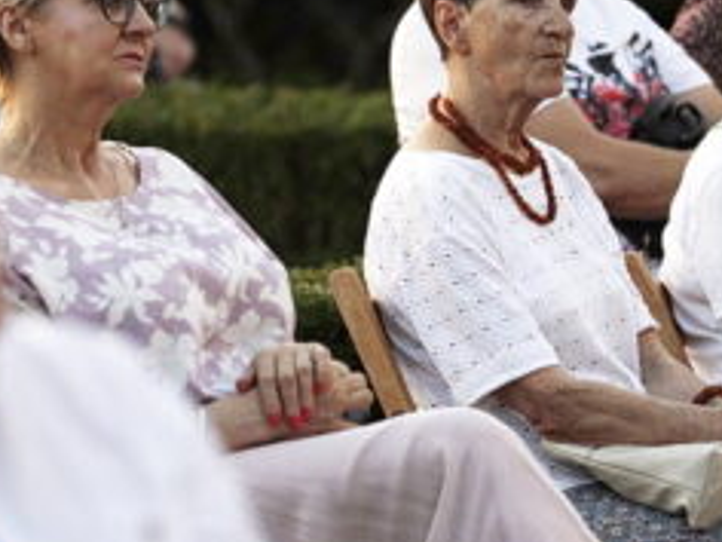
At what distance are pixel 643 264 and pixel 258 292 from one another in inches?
74.7

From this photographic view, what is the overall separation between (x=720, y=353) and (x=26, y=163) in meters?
2.31

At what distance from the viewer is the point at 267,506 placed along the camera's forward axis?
11.8 metres

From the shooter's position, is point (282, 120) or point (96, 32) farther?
point (282, 120)

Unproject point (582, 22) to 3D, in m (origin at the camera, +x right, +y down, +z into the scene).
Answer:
(0.50, -0.56, 15.90)

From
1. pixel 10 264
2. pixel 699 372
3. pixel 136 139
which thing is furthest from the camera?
pixel 136 139

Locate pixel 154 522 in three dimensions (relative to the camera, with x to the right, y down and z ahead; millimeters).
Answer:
(-208, 253, 7124)

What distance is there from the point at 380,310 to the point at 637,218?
8.63 feet

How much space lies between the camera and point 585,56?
1588cm

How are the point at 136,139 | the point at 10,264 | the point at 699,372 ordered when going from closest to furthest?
the point at 10,264, the point at 699,372, the point at 136,139

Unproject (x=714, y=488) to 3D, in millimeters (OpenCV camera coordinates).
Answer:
(629, 387, 12566)

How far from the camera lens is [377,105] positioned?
71.8 ft

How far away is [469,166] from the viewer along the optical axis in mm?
13200

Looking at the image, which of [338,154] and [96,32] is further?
[338,154]

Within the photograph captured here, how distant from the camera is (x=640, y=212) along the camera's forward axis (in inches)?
615

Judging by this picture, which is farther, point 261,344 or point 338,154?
point 338,154

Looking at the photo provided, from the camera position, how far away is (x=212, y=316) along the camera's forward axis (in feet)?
39.7

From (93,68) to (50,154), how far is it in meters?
0.20

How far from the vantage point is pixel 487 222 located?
1308 centimetres

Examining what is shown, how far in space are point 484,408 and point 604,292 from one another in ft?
1.11

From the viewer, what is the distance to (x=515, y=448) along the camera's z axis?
38.2 feet

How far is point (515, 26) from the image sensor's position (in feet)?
43.9

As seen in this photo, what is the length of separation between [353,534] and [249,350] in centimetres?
61
